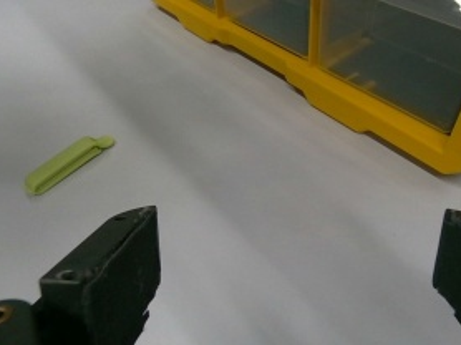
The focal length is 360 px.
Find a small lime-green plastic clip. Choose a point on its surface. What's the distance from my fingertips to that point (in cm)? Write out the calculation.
Where the fingertips would meet: at (289, 226), depth ≈ 11.2 cm
Small lime-green plastic clip: at (87, 148), depth ≈ 25.5 cm
Forward = object depth - fingertip depth = 25.5 - 11.2 = 14.3 cm
Right of the fingertips ≈ -13.2 cm
Down from the fingertips ≈ -4.5 cm
Total distance = √(forward² + right² + down²) = √(14.3² + (-13.2)² + (-4.5)²) = 20.0 cm
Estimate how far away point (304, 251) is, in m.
0.203
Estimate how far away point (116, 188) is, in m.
0.244
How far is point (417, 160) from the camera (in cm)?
24.0
